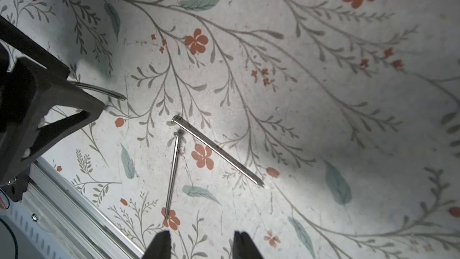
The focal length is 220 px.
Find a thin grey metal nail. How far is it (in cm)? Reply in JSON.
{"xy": [178, 120], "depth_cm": 15.6}
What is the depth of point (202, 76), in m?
0.15
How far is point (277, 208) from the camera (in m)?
0.14
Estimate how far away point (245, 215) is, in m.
0.15
